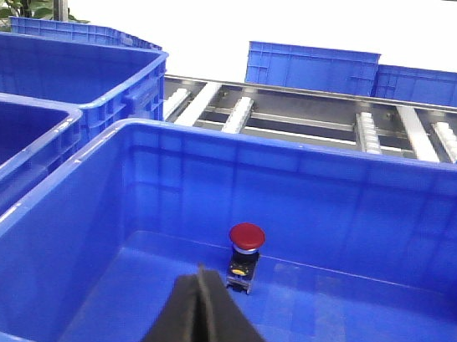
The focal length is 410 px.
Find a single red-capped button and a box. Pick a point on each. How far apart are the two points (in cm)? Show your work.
Single red-capped button: pixel (246, 237), depth ≈ 41.8 cm
Box: pixel (51, 251), depth ≈ 34.4 cm
Difference across the image ≈ 17.2 cm
Depth difference = 41.8 - 34.4 = 7.4 cm
Total distance = √(difference across the image² + depth difference²) = √(17.2² + 7.4²) = 18.7 cm
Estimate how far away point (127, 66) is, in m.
0.755
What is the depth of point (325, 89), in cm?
108.3
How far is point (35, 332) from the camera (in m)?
0.341
